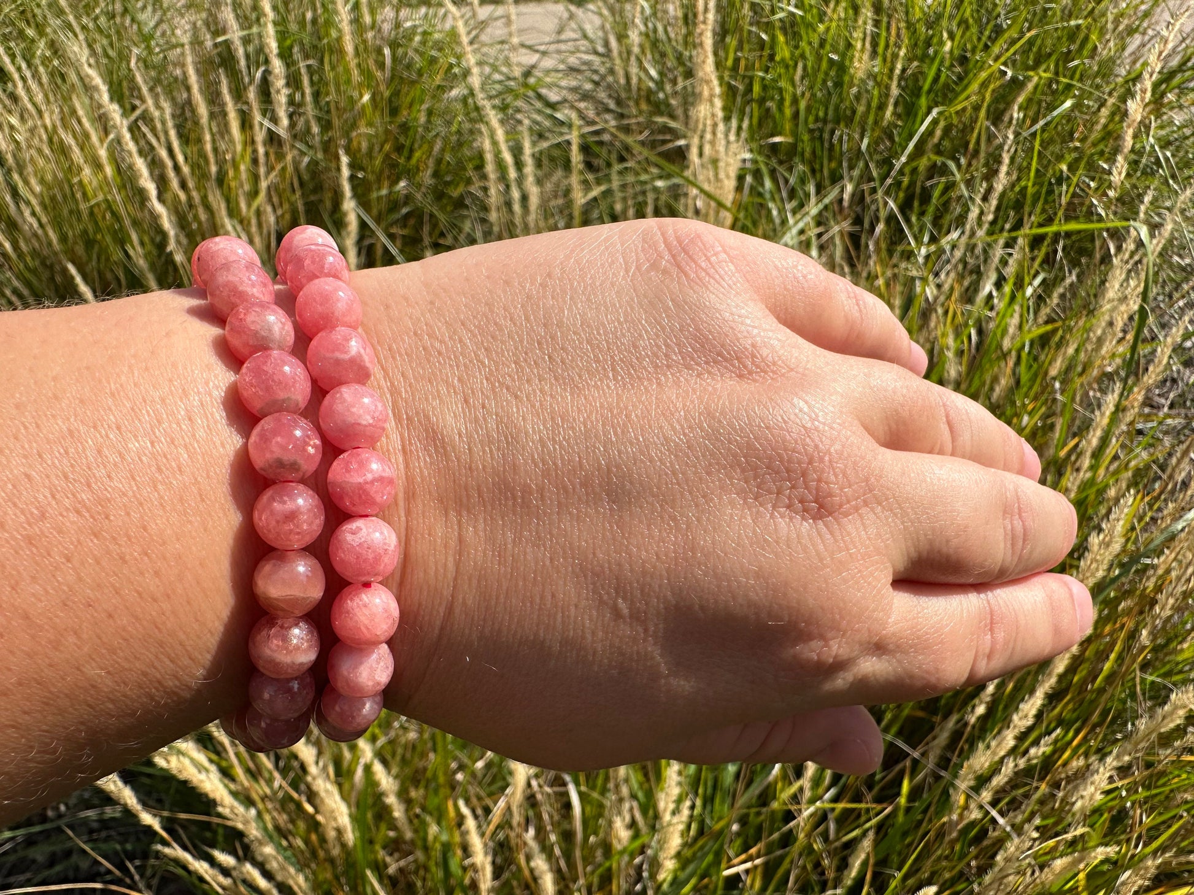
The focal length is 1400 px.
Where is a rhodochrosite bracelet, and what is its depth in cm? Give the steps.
Pixel: (295, 498)
Edges: (288, 233), (331, 738)
Size in the image = √((331 - 288)² + (738 - 233)²) = 507 px
Actual size ≈ 6.2 cm
Distance = focal length · actual size / size in the image = 1400 · 6.2 / 507 = 17.1 cm
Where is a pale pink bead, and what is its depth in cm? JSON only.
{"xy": [285, 448], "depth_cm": 16.6}
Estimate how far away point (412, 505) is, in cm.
17.9
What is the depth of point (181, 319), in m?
0.176
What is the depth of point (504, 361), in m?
0.182
